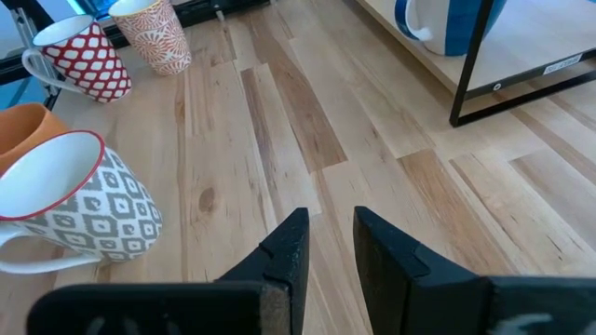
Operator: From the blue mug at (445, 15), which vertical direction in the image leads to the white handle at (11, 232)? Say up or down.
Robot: Down
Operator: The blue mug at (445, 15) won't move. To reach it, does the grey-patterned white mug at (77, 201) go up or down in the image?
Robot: Up
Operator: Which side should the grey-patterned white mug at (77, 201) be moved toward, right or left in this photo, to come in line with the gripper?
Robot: Right
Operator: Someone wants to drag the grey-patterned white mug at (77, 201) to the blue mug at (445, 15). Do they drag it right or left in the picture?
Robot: Right
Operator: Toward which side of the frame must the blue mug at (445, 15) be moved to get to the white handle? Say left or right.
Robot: Left
